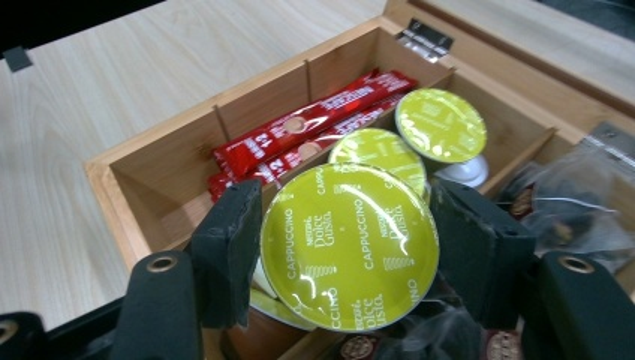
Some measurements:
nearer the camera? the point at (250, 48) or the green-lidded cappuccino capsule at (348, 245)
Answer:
The green-lidded cappuccino capsule at (348, 245).
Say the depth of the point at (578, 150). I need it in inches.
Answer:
Approx. 6.4 inches.
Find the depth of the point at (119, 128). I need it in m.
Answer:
Approx. 0.299 metres.
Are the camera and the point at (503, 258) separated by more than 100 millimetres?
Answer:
No.
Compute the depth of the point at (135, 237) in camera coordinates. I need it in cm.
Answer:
Approx. 15.3 centimetres.
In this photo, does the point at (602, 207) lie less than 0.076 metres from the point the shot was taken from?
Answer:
No.
